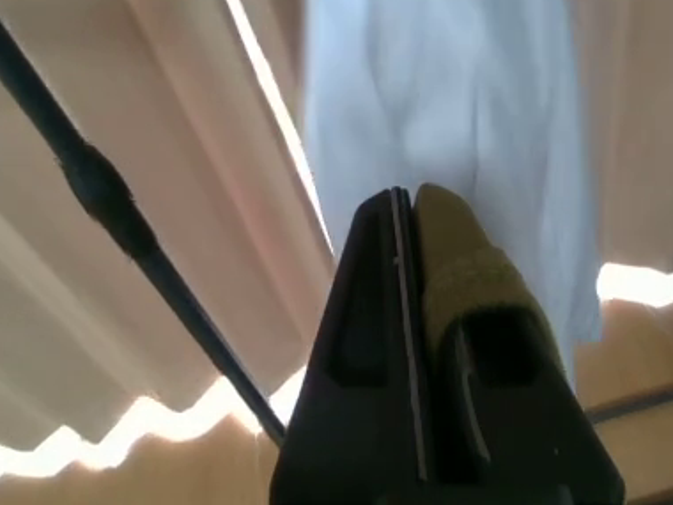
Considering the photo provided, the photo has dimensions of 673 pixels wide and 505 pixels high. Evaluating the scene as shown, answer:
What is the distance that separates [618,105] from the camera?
738 millimetres

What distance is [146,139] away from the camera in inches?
27.15

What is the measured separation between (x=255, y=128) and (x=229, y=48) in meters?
0.108

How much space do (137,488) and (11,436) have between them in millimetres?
261

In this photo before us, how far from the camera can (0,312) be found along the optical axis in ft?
2.879

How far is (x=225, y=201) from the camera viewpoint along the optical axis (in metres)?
0.772

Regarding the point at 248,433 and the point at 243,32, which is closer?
the point at 243,32

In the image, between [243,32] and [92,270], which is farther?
[92,270]

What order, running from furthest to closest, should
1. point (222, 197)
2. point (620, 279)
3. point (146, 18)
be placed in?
point (620, 279) > point (222, 197) > point (146, 18)

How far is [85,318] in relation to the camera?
0.911 m

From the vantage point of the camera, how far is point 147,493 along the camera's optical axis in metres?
1.138

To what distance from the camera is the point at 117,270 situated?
84.6 cm

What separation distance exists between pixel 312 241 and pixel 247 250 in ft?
0.315

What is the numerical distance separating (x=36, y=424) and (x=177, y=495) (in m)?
0.299

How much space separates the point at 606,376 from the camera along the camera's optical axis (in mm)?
1017

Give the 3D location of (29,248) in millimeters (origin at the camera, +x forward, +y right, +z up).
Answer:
(799, -416, 6)

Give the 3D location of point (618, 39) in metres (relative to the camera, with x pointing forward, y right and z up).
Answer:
(0.668, 0.343, 0.259)

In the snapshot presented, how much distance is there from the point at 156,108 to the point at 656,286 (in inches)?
35.90

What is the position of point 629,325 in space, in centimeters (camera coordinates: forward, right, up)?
(105.9, 55.6, -13.7)

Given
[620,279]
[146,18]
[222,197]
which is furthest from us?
[620,279]

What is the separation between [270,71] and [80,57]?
0.198 metres

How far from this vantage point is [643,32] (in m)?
0.665
